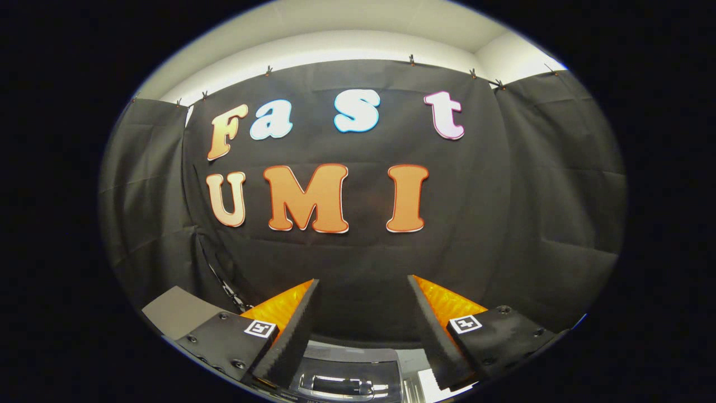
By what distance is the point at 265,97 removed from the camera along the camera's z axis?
0.683m

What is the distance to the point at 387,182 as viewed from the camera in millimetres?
745

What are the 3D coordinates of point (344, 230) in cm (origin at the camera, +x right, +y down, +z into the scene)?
(-8.1, 13.7, 77.1)

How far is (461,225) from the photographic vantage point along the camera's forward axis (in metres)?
0.750

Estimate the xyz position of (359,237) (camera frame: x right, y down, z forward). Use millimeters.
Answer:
(-14, 168, 774)

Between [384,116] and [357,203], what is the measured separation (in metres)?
0.460

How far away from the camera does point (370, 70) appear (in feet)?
2.220

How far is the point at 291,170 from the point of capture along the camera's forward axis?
2.422 feet

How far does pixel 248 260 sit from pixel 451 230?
3.564 feet

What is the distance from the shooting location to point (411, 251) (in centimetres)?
76.6

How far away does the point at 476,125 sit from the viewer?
0.711 m

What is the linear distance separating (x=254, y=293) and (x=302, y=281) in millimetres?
432

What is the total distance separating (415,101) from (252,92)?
89.8 centimetres

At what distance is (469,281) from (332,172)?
3.063 feet

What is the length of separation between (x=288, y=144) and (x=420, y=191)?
0.632 metres

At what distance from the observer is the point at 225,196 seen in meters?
0.756

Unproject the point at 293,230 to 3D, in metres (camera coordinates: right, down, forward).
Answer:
(-0.319, 0.145, 0.780)

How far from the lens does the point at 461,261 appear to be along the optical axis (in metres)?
0.751
